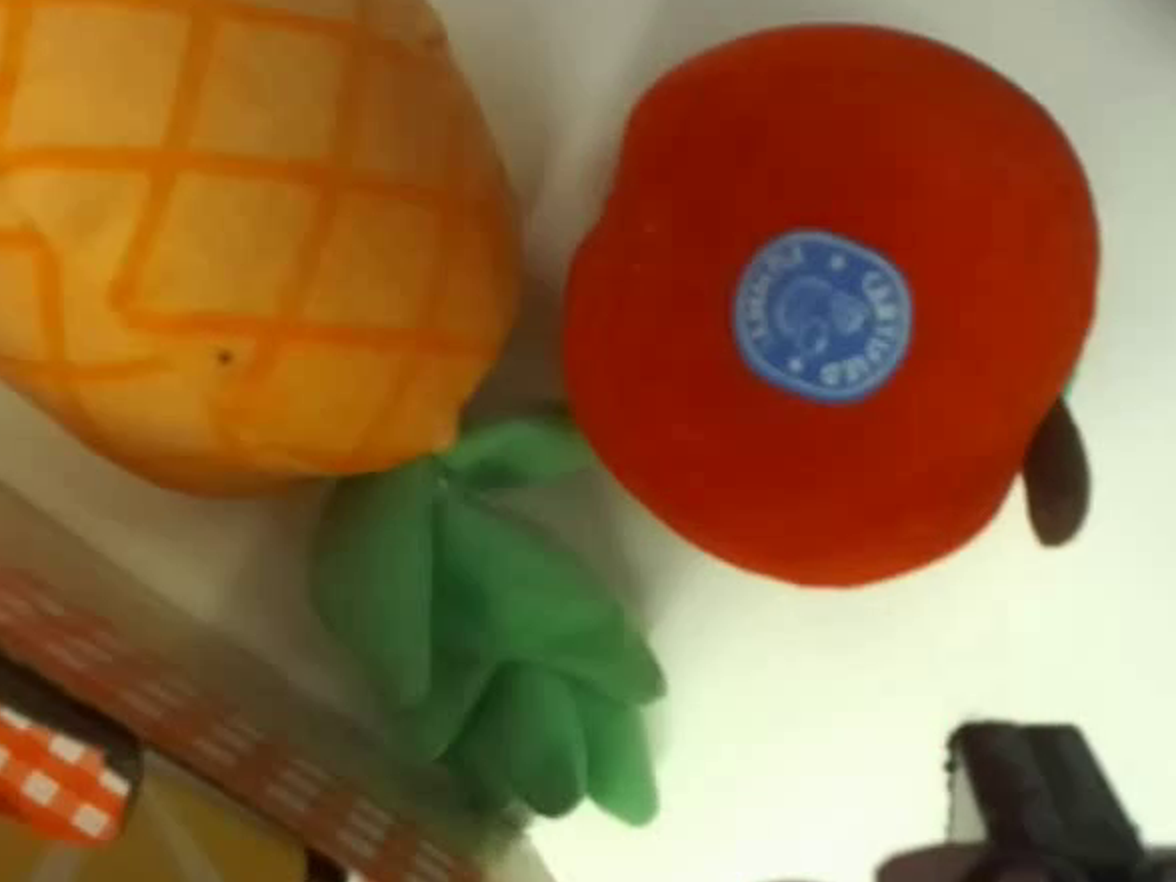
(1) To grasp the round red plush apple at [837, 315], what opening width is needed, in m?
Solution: 0.070 meters
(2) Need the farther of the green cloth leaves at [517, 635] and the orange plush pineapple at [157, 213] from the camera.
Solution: The green cloth leaves
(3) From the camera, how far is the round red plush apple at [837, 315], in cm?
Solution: 18.8 centimeters
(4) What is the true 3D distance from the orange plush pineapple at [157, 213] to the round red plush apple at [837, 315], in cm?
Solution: 8.4 centimeters
